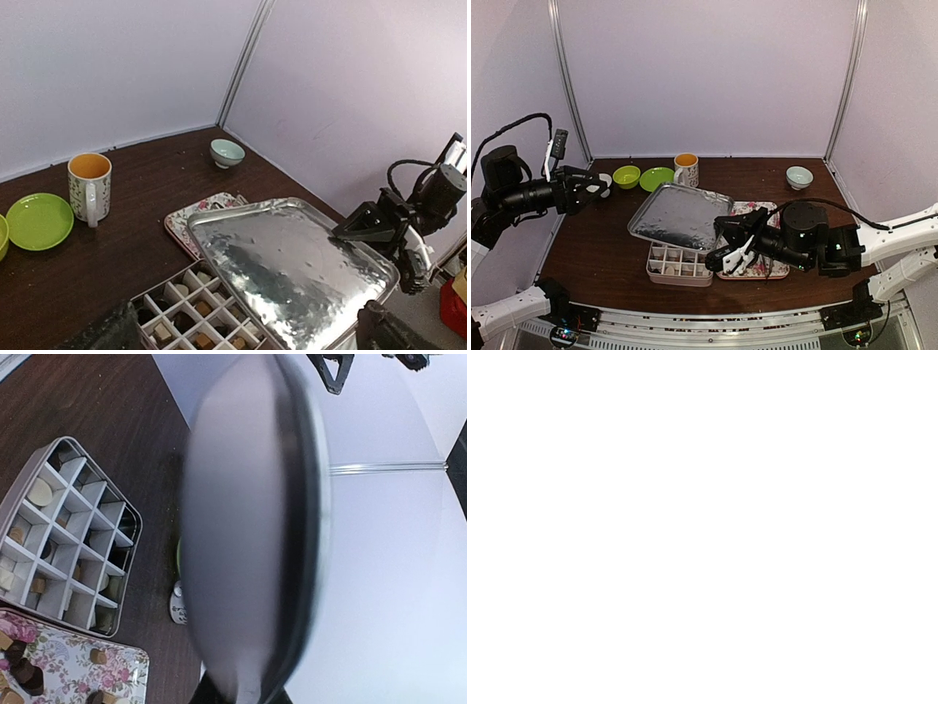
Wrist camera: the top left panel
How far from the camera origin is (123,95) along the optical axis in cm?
68.2

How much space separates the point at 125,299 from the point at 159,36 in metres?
0.64

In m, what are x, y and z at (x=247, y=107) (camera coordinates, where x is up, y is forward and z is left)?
(0.270, 1.043, -0.053)

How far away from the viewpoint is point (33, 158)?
55.3 cm

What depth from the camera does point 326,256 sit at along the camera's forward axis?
0.868 feet

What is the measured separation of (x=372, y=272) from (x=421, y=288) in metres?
0.07

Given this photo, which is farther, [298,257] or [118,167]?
[118,167]

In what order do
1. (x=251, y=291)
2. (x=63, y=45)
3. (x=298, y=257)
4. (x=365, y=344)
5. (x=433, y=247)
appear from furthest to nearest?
(x=433, y=247)
(x=63, y=45)
(x=298, y=257)
(x=251, y=291)
(x=365, y=344)

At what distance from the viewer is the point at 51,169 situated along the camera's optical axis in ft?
1.88

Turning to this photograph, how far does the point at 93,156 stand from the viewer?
493 millimetres

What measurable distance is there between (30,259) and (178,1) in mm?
703

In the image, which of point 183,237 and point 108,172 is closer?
point 108,172

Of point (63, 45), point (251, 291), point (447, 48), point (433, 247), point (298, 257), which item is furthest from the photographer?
point (433, 247)

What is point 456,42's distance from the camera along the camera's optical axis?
0.53 meters

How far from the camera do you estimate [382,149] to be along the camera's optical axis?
0.77 m

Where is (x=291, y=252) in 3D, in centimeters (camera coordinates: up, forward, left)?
(-7.9, 26.0, -5.9)

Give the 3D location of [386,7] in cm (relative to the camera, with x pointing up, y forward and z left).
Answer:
(52.6, 62.7, -46.7)

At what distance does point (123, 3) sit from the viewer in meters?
0.51

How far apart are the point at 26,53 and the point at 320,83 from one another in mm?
845

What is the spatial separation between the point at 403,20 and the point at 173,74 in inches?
29.01

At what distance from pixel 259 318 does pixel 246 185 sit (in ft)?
2.04

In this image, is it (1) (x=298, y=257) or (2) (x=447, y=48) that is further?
(2) (x=447, y=48)

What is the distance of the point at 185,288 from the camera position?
43.8cm
